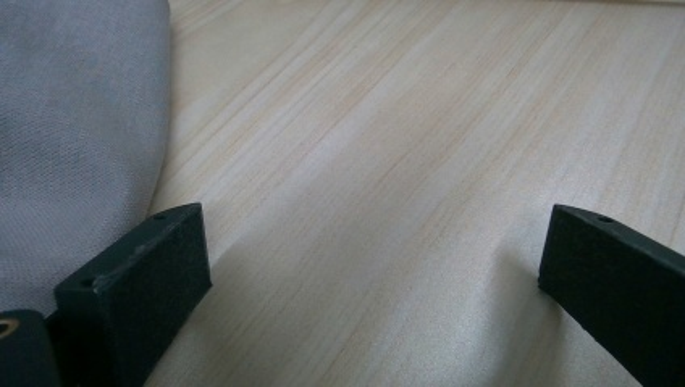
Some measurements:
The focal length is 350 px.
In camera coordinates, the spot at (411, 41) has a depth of 14.1 cm.
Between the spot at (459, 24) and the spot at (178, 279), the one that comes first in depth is the spot at (178, 279).
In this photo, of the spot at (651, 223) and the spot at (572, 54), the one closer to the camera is the spot at (651, 223).
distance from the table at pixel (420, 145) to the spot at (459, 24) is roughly 6.5 cm
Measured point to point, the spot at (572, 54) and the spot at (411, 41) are 6.4 cm apart.
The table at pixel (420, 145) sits 11.8 cm from the camera.
